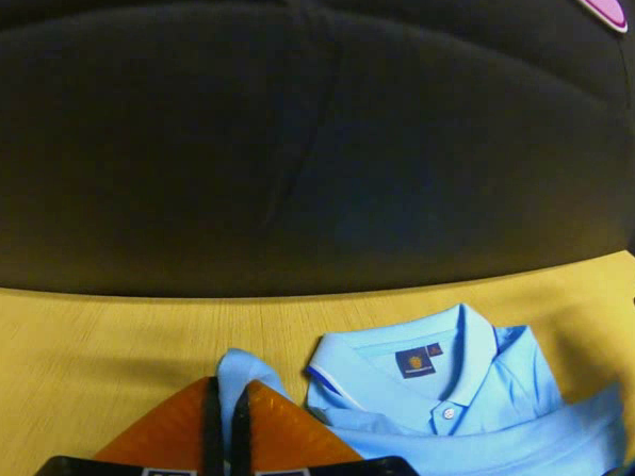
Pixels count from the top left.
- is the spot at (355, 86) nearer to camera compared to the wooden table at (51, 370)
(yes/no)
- yes
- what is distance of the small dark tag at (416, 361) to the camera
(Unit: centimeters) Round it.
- 28cm
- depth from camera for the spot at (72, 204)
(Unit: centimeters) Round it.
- 18cm
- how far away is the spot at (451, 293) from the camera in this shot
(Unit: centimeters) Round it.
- 36cm
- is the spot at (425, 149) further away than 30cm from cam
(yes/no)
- no
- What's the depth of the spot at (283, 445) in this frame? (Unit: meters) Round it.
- 0.09m
